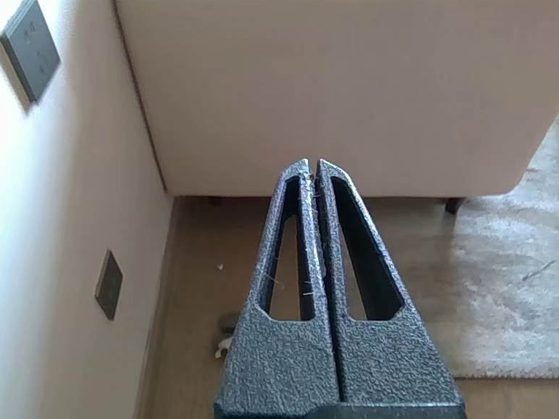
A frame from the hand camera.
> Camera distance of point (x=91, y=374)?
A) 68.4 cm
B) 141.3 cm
A)
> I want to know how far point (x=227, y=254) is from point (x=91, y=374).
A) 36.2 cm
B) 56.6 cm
B)
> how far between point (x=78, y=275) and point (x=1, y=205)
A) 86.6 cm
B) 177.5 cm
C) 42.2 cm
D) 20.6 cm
D)
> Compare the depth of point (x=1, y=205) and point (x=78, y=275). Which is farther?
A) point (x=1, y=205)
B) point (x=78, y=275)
B)
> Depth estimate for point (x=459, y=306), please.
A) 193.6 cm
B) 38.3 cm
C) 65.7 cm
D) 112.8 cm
D)
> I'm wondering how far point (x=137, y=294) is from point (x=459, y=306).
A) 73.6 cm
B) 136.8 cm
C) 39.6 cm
A)
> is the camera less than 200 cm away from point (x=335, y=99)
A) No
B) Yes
B)
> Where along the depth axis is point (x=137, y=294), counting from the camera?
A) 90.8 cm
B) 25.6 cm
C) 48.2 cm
A)
